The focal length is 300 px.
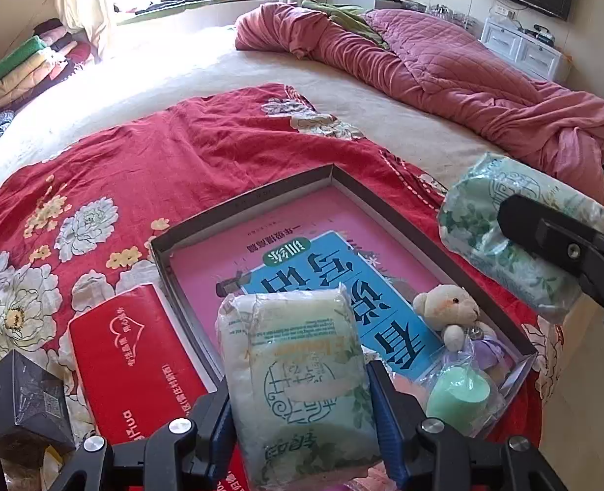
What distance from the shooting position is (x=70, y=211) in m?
0.352

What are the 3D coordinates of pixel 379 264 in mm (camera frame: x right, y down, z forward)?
(76, 17, 291)

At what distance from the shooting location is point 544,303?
8.5 cm

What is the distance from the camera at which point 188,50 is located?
40.23 inches

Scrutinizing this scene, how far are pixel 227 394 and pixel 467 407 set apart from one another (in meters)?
0.154

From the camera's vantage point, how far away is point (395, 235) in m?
0.312

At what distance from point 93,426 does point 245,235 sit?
0.235 metres

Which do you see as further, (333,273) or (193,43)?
(193,43)

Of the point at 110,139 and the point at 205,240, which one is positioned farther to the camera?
the point at 110,139

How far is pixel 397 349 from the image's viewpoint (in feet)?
0.759

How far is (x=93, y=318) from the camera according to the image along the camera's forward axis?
150 mm

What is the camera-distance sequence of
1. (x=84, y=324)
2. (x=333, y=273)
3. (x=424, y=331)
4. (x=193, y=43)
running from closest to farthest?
(x=84, y=324) < (x=424, y=331) < (x=333, y=273) < (x=193, y=43)

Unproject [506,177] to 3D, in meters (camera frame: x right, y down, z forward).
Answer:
(0.087, -0.033, 0.106)

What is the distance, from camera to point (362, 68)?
2.226 feet

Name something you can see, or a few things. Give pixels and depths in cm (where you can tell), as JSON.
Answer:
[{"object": "shallow dark-rimmed tray", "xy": [243, 207], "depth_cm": 31.5}, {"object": "red floral blanket", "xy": [139, 168], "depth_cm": 40.9}, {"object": "blue book", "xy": [373, 300], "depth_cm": 26.2}, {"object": "small black box", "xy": [24, 404]}, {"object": "pale green tissue pack", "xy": [297, 389], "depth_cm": 8.7}, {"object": "mint-green round sponge", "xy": [459, 389], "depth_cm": 16.0}]

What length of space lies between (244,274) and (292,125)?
0.309 m

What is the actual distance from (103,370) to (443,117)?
0.718m

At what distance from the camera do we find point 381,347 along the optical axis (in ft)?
0.762
